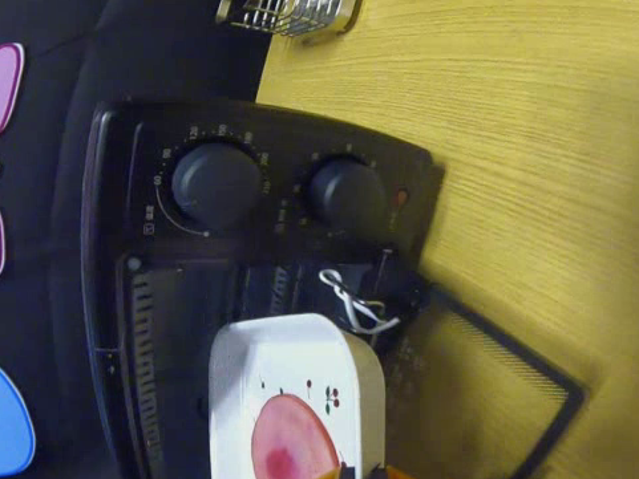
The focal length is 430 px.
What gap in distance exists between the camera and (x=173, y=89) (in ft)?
2.049

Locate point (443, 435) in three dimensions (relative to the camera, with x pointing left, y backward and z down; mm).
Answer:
(-75, -232, 140)

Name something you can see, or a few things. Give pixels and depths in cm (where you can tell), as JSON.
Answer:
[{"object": "food", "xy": [292, 451]}, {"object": "white plate", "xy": [290, 388]}, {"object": "open toaster oven", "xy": [250, 240], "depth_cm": 17.7}]

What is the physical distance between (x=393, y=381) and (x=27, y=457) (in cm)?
79.1

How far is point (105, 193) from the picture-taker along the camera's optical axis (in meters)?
0.142

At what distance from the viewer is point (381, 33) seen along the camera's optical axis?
31.4 cm

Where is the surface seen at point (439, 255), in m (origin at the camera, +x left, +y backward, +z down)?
(-0.071, -0.250, 0.010)

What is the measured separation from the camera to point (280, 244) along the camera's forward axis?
18.6cm

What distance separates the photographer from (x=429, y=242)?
0.841 ft

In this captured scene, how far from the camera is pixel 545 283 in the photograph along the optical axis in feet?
0.633

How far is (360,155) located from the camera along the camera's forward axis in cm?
19.8

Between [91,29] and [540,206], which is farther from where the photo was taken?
[91,29]

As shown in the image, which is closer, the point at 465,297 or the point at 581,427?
the point at 581,427

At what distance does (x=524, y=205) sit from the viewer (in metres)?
0.207

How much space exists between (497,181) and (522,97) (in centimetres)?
5.9

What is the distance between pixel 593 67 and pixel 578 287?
13.5 centimetres

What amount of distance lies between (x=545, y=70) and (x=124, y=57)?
611 millimetres

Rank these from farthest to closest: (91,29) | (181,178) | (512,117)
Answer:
(91,29)
(512,117)
(181,178)
